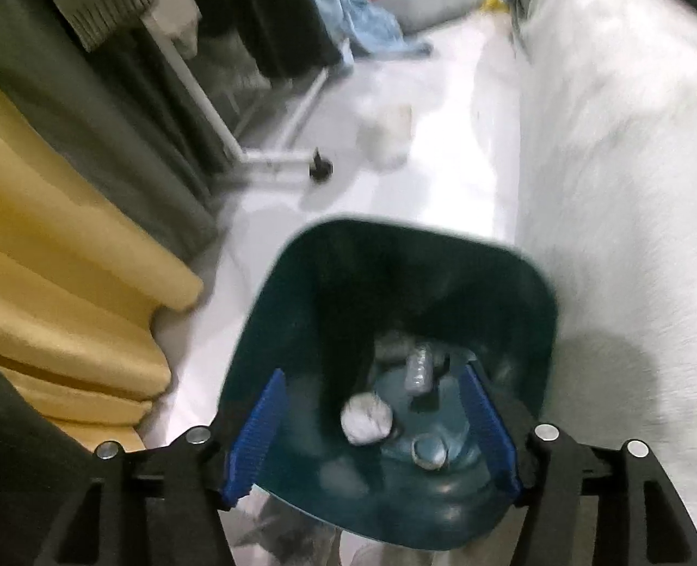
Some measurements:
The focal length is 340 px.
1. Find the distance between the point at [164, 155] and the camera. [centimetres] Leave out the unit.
57.4
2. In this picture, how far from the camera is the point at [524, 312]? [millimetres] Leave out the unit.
246
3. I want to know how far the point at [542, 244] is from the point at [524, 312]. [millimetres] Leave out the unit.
59
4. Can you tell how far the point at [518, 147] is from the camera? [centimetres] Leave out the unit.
59.5
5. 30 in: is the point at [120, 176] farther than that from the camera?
Nope.
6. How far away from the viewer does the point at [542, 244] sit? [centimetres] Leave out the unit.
24.0
